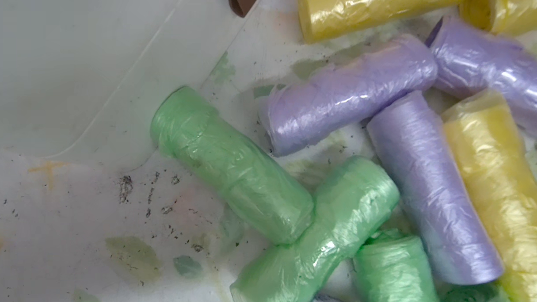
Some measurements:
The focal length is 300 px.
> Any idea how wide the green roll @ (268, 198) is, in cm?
3.5 cm
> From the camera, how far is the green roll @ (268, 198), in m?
0.172 m
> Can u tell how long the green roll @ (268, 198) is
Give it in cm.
11.3 cm
